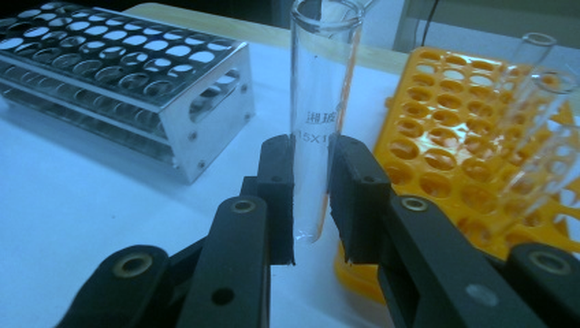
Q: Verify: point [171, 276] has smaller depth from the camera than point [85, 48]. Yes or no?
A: Yes
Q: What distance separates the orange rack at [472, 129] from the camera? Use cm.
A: 20.8 cm, roughly.
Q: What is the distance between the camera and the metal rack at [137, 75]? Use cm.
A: Maybe 21.0 cm.
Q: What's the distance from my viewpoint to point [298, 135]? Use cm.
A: The depth is 8.7 cm.
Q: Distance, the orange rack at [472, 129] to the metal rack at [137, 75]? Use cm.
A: roughly 24.0 cm
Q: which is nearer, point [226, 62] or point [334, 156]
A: point [334, 156]
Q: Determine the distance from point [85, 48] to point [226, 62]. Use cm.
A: 11.7 cm
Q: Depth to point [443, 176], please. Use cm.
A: About 17.5 cm from the camera.
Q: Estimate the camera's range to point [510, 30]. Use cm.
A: 116.9 cm or so.
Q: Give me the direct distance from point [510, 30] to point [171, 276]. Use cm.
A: 153.0 cm or so.
